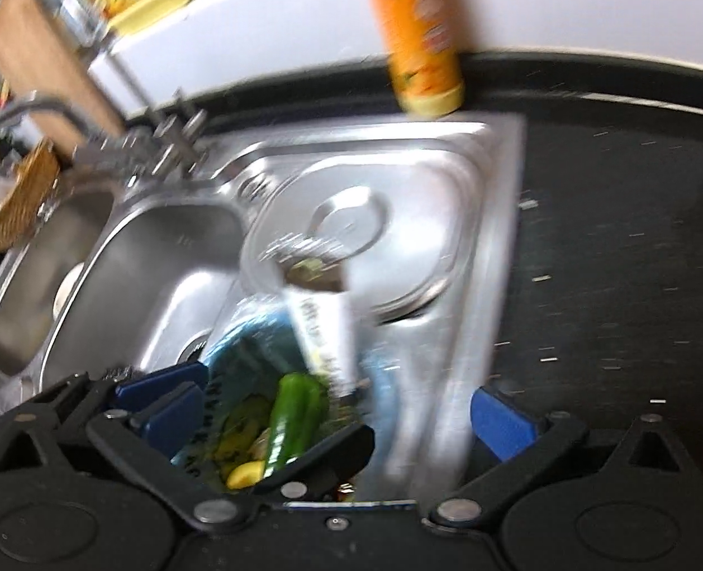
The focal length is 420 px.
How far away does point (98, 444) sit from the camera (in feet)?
0.223

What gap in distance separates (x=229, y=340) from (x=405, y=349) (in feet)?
0.471

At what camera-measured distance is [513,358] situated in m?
0.237

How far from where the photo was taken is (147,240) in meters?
0.544

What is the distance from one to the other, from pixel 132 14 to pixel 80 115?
0.514 feet

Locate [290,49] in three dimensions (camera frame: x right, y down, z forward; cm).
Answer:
(-6.7, -26.9, 41.7)

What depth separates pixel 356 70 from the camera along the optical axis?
40.5 cm

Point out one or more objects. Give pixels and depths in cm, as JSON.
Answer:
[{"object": "trash bag", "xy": [257, 367], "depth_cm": 35.1}, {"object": "carton", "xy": [326, 334], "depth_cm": 25.8}, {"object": "sink", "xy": [174, 233], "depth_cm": 54.7}]

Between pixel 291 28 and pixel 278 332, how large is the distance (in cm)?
32.6

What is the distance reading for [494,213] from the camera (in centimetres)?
29.1

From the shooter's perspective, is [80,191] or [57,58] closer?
[57,58]

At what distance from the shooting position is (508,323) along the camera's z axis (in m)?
0.249

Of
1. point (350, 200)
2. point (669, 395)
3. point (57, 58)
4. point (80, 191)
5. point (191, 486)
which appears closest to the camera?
point (191, 486)

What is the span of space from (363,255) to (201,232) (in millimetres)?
287

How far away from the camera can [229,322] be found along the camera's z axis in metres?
0.331

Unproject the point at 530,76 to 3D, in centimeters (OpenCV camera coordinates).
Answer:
(17.4, -20.2, 34.1)

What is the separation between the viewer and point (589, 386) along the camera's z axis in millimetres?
210

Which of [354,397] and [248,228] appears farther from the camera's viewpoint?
[248,228]
